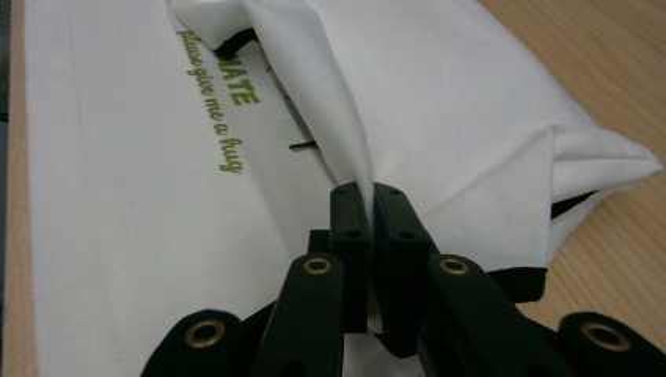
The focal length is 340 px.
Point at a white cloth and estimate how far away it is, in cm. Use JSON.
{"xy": [170, 237], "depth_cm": 12.0}
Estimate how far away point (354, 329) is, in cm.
7.8
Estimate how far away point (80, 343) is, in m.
0.098
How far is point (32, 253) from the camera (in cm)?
11.0
